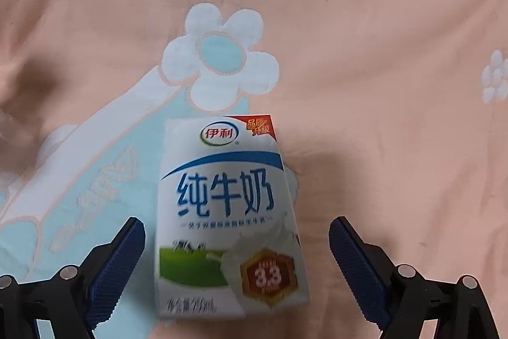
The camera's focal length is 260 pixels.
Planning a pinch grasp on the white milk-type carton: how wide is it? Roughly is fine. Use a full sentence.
The physical width of the white milk-type carton comes out to 63 mm.
